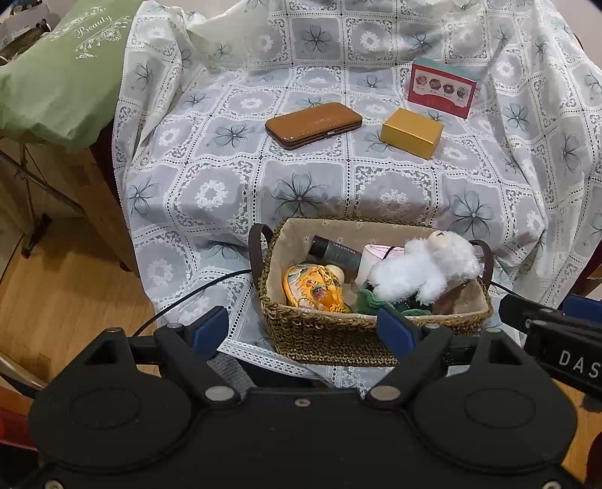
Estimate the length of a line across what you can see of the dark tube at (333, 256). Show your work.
Actual size: about 6.9 cm
Opposite edges: (310, 246), (358, 268)
Size in pixels = sqrt((358 - 310)^2 + (268 - 246)^2) = 53 px
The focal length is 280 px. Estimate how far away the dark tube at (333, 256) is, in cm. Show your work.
Depth = focal length * actual size / size in pixels = 280 * 6.9 / 53 = 36.5 cm
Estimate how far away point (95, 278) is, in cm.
91.3
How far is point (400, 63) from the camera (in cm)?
52.7
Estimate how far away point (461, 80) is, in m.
0.42
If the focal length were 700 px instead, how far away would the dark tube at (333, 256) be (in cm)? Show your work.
Depth = focal length * actual size / size in pixels = 700 * 6.9 / 53 = 91.1 cm
